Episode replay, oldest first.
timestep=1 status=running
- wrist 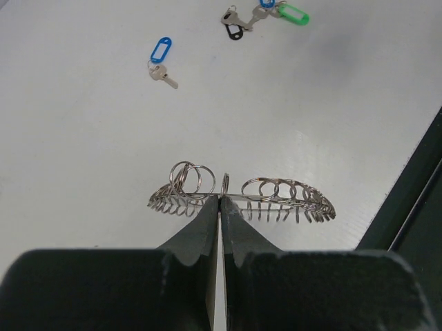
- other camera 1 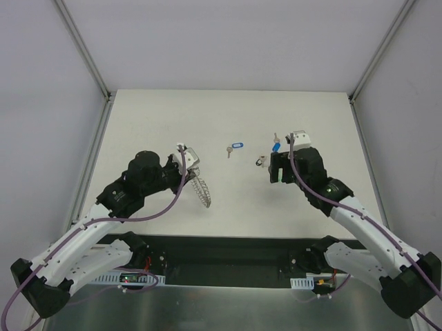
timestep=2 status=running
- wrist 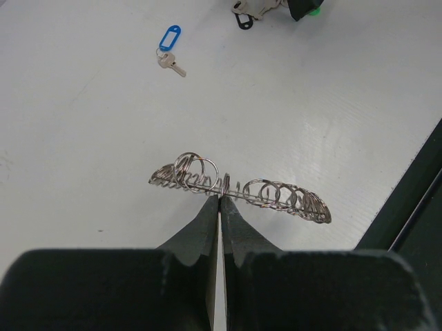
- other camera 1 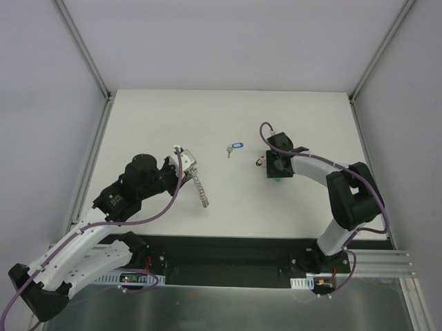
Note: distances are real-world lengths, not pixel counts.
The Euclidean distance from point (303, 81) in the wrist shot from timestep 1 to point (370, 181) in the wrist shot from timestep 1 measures 16 cm.
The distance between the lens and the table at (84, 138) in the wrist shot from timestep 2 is 40 cm.
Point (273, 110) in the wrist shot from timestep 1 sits 38 cm from the camera.
